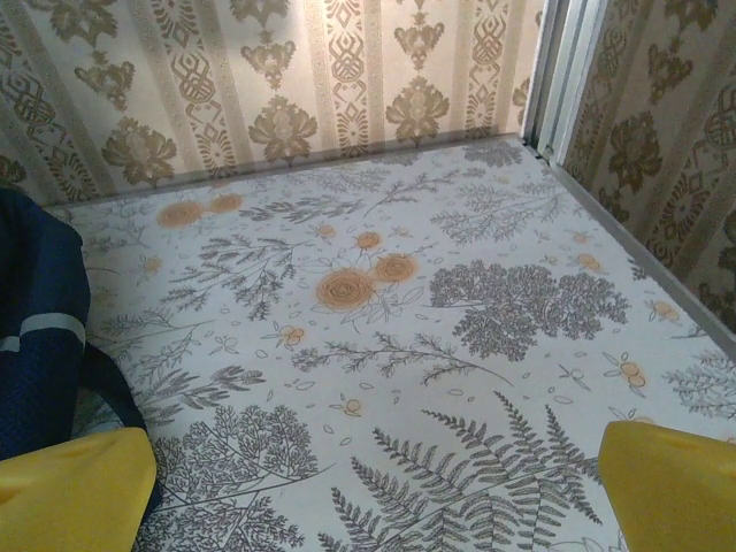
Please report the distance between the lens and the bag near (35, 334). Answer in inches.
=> 9.0
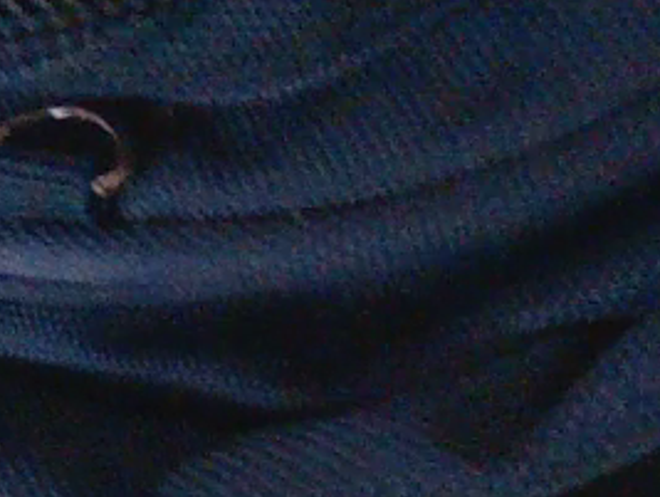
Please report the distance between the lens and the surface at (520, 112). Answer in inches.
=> 2.6
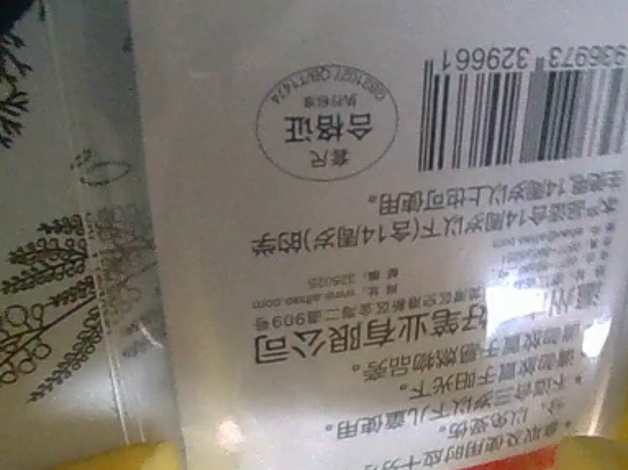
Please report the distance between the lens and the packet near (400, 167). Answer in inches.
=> 3.1
